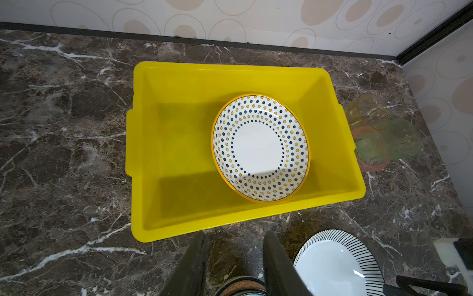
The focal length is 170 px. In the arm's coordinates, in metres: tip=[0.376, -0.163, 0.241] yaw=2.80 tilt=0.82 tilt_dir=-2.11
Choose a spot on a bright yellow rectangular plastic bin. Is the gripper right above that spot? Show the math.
Bright yellow rectangular plastic bin: at (184, 199)
Spot straight below the gripper: (211, 225)
Offset right in the image ≈ -0.042 m
Offset up in the image ≈ 0.035 m
Image right, in the arm's axes = (cos(yaw), sin(yaw)) = (cos(2.80), sin(2.80)) = (-0.942, 0.335)
Image up, in the arm's axes = (-sin(yaw), cos(yaw)) = (-0.335, -0.942)
Move = offset right · image right + offset up · image up = -0.042 · (-0.942, 0.335) + 0.035 · (-0.335, -0.942) = (0.028, -0.047) m
New position = tip + move = (0.376, -0.163) + (0.028, -0.047) = (0.404, -0.210) m
Distance to move = √(0.028² + (-0.047)²) = 0.055 m
Lined up (within 0.02 m)? 0.055 ≥ 0.02, so no
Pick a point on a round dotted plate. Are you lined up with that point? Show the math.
Round dotted plate: at (260, 145)
Spot straight below the gripper: (211, 225)
Offset right in the image ≈ 0.100 m
Offset up in the image ≈ 0.135 m
Image right, in the arm's axes = (cos(yaw), sin(yaw)) = (cos(2.80), sin(2.80)) = (-0.942, 0.335)
Image up, in the arm's axes = (-sin(yaw), cos(yaw)) = (-0.335, -0.942)
Move = offset right · image right + offset up · image up = 0.100 · (-0.942, 0.335) + 0.135 · (-0.335, -0.942) = (-0.139, -0.094) m
New position = tip + move = (0.376, -0.163) + (-0.139, -0.094) = (0.237, -0.257) m
Distance to move = √((-0.139)² + (-0.094)²) = 0.168 m
Lined up (within 0.02 m)? 0.168 ≥ 0.02, so no
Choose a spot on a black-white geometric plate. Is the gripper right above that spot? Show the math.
Black-white geometric plate: at (335, 265)
Spot straight below the gripper: (211, 225)
Offset right in the image ≈ 0.250 m
Offset up in the image ≈ -0.079 m
Image right, in the arm's axes = (cos(yaw), sin(yaw)) = (cos(2.80), sin(2.80)) = (-0.942, 0.335)
Image up, in the arm's axes = (-sin(yaw), cos(yaw)) = (-0.335, -0.942)
Move = offset right · image right + offset up · image up = 0.250 · (-0.942, 0.335) + (-0.079) · (-0.335, -0.942) = (-0.209, 0.158) m
New position = tip + move = (0.376, -0.163) + (-0.209, 0.158) = (0.167, -0.005) m
Distance to move = √((-0.209)² + 0.158²) = 0.262 m
Lined up (within 0.02 m)? 0.262 ≥ 0.02, so no
